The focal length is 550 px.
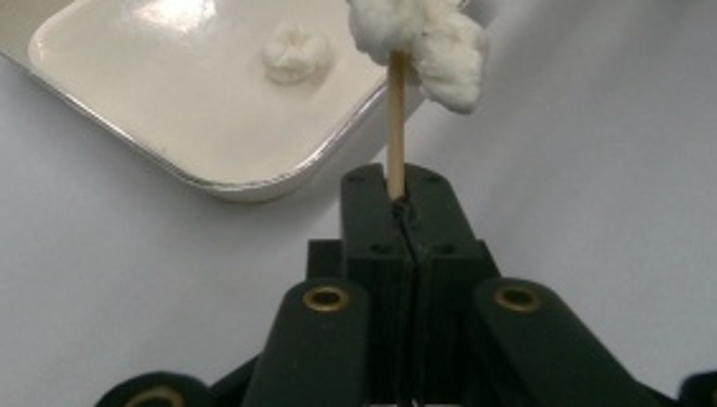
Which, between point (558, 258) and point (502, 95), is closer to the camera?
point (558, 258)

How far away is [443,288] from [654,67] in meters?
0.169

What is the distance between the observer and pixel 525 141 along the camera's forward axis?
18.2cm

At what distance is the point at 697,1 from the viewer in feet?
0.716

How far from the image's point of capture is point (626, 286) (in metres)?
0.155

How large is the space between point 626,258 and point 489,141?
0.054 meters

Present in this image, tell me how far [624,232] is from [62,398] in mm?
160

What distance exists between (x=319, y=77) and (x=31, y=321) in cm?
11.8

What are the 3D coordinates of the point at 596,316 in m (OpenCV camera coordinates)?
(0.063, 0.030, 0.150)

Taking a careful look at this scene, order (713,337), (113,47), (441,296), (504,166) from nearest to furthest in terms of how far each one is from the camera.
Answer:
(441,296) → (713,337) → (504,166) → (113,47)

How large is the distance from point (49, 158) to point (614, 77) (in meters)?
0.197

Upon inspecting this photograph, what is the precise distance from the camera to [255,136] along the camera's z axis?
0.598 feet

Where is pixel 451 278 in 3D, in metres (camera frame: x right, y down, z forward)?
(0.012, 0.010, 0.072)

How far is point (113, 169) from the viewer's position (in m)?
0.178

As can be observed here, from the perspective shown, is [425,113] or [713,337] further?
[425,113]

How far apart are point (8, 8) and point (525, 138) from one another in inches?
7.69

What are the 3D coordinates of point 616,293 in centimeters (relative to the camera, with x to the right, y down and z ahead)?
(7.0, 2.4, 15.4)

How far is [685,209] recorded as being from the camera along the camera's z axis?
167 mm

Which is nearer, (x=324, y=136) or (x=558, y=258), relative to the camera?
(x=558, y=258)

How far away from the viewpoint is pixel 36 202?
171 mm

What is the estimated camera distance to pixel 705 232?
0.535 feet

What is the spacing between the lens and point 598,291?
0.505 feet

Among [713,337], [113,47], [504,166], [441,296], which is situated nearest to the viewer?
[441,296]
